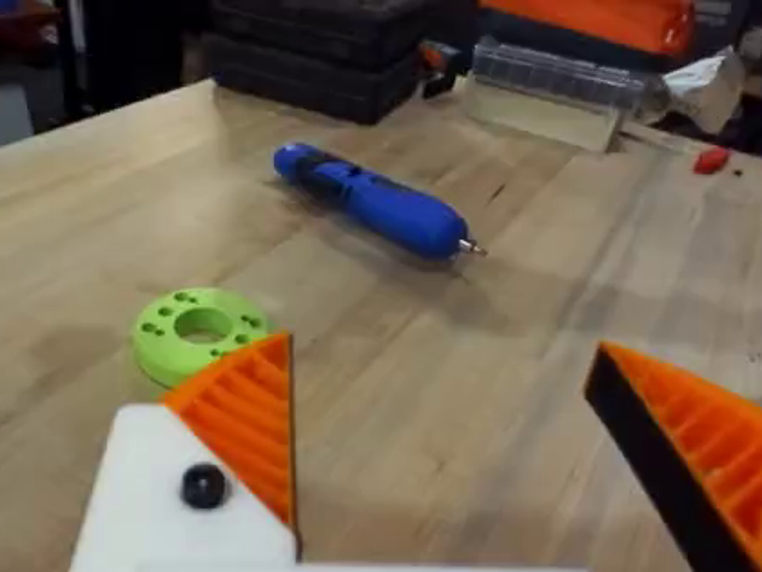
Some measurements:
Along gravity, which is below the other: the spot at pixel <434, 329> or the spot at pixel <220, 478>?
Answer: spot at pixel <434, 329>
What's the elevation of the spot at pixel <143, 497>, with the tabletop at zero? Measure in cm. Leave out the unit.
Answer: 19.3
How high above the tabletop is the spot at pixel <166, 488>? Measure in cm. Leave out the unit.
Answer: 19.2
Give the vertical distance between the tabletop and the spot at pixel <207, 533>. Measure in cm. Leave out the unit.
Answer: 19.4
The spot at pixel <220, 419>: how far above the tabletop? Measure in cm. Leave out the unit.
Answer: 18.5
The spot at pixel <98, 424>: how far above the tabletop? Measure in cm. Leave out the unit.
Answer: 0.0
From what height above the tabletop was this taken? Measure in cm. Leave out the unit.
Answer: 28.5
